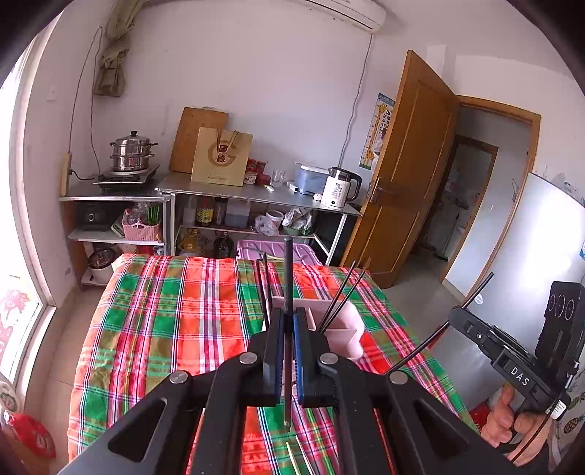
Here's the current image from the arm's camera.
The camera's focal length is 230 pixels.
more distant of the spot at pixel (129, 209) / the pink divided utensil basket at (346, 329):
The spot at pixel (129, 209)
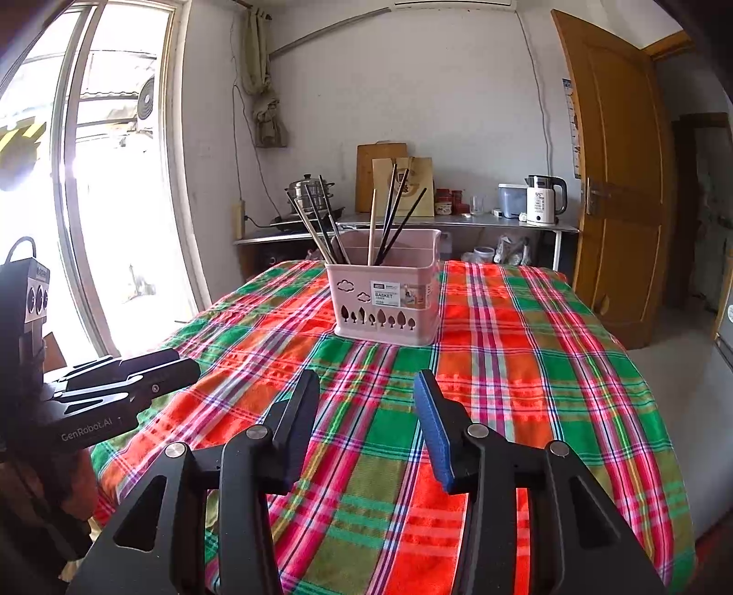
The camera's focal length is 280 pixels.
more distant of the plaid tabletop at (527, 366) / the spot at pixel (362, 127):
The spot at pixel (362, 127)
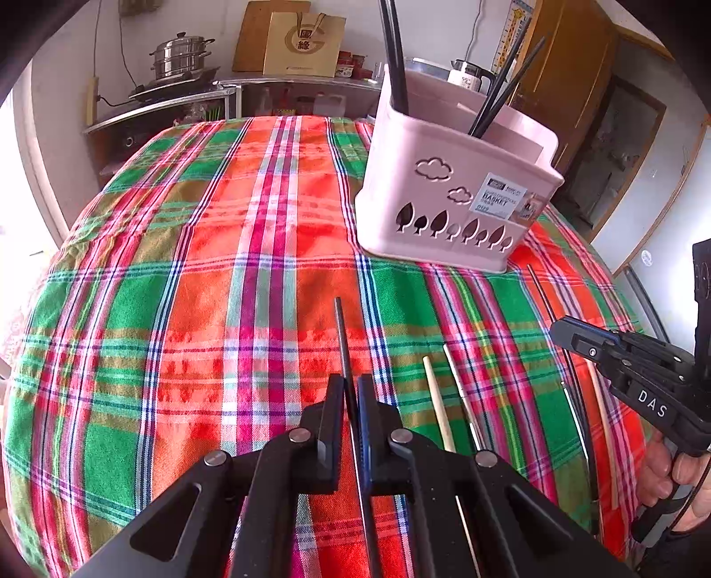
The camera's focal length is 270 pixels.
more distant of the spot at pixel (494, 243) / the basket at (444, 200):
The spot at pixel (494, 243)
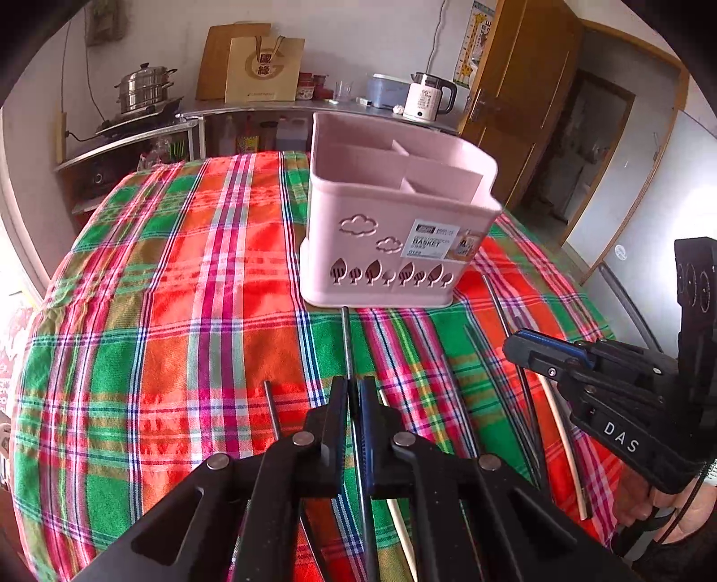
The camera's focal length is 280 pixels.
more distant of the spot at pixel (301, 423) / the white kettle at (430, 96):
The white kettle at (430, 96)
